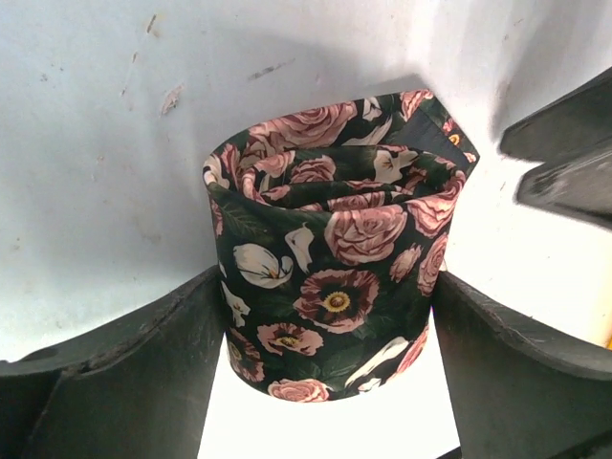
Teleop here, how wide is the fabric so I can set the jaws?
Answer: About 6.8 cm.
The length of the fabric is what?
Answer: About 9.6 cm.
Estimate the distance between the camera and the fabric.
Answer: About 13.4 cm.
